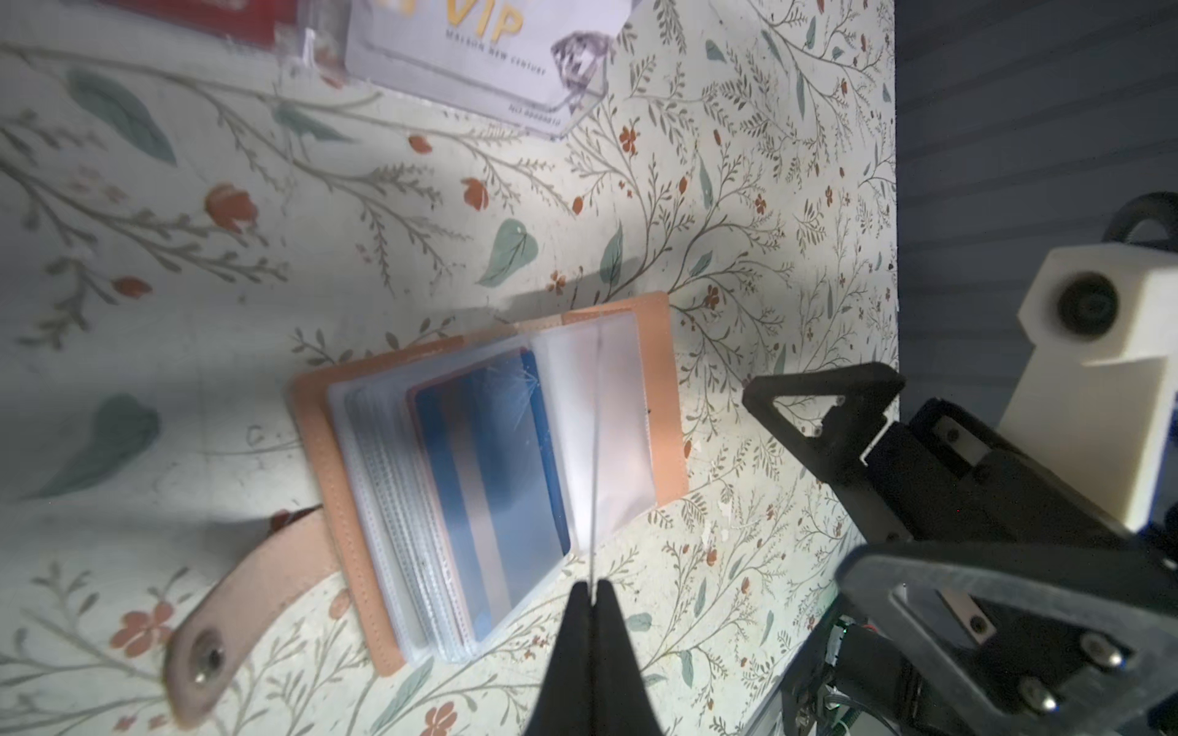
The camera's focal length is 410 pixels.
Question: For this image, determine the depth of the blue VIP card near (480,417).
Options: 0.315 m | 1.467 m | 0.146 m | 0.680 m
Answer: 0.146 m

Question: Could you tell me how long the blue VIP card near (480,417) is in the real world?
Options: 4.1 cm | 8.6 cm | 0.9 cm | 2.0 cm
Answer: 8.6 cm

